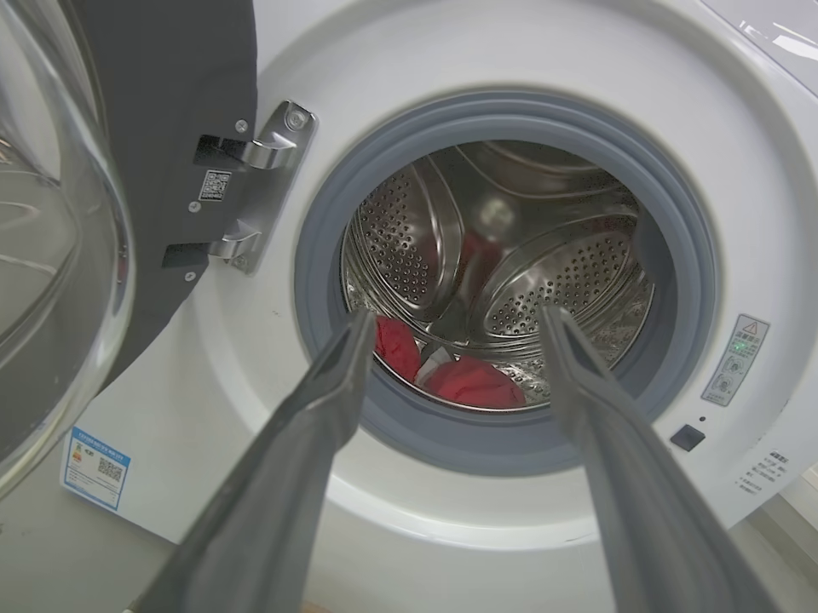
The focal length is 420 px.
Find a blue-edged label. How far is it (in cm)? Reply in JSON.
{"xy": [95, 473], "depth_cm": 44.5}
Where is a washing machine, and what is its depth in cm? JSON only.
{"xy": [709, 171], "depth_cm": 28.6}
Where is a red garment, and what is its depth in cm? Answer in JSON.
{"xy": [466, 380], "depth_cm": 57.7}
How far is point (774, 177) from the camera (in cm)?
28.1
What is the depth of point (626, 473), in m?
0.07
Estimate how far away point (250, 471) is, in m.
0.07
